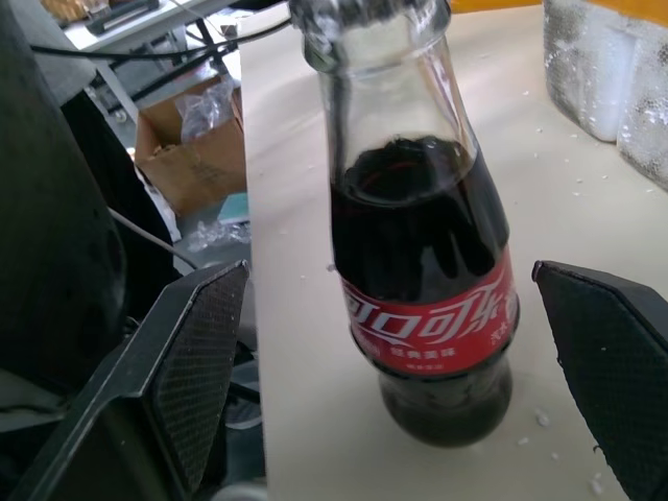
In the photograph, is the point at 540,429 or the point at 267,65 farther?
the point at 267,65

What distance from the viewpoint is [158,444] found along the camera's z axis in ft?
0.198

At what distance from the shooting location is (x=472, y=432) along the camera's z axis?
17.5cm

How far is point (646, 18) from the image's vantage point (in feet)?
0.642

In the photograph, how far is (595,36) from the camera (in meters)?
0.232

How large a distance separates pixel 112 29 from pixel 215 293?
1.363 metres

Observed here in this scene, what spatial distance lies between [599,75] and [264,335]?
0.251 meters

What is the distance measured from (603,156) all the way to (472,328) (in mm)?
217

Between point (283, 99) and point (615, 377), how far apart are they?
0.443 meters

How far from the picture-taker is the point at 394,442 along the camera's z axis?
0.183 meters

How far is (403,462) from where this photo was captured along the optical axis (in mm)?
176

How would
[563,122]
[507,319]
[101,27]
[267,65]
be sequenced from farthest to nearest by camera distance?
[101,27], [267,65], [563,122], [507,319]

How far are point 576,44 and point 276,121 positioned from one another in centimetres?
27.4

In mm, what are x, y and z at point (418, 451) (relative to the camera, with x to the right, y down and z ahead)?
(39, 87, 178)

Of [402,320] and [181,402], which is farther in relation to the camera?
[402,320]

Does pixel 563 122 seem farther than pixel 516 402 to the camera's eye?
Yes

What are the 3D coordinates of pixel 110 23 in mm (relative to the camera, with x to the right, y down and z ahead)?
(-631, -653, 1175)

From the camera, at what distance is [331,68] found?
0.095m

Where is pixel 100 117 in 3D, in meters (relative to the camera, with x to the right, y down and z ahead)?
(-0.412, -0.240, 0.737)

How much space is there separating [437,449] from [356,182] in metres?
0.129

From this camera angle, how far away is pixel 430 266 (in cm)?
11.1

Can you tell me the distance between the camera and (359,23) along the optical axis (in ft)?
0.275

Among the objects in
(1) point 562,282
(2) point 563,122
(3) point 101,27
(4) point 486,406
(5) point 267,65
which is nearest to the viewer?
(1) point 562,282
